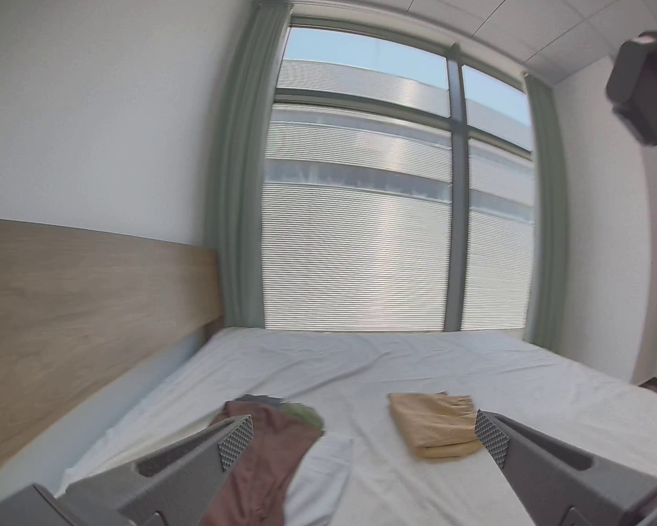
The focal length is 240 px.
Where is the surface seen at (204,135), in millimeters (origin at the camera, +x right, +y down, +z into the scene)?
(-722, -746, 1257)

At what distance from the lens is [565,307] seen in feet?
4.77

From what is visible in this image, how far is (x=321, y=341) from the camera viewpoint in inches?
49.00

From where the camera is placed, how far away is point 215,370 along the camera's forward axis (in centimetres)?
80.2

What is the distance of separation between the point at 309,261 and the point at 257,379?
0.92 m

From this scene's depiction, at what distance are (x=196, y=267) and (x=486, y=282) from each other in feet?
6.34

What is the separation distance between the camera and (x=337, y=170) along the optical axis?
64.20 inches

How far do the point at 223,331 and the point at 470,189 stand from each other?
1982 millimetres

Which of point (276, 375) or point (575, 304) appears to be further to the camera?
point (575, 304)

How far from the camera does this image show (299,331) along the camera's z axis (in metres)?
1.42

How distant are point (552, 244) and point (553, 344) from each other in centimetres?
89.1

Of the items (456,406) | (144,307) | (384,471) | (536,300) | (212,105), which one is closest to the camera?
(384,471)

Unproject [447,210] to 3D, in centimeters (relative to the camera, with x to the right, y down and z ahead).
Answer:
(90.0, -42.9, 170.1)

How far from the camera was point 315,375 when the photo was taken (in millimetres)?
818

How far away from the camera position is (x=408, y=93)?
169.2 cm

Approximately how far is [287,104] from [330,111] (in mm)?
314

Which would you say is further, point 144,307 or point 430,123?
point 430,123

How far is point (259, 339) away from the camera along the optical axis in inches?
48.10

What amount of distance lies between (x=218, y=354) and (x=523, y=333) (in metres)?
2.22

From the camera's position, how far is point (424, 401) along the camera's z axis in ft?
1.88

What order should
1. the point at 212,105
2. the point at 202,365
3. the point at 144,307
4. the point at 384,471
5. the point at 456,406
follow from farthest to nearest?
the point at 212,105, the point at 202,365, the point at 144,307, the point at 456,406, the point at 384,471

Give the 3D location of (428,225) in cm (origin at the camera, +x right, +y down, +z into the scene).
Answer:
(73.0, -29.0, 167.9)

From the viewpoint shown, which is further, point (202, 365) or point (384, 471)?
point (202, 365)
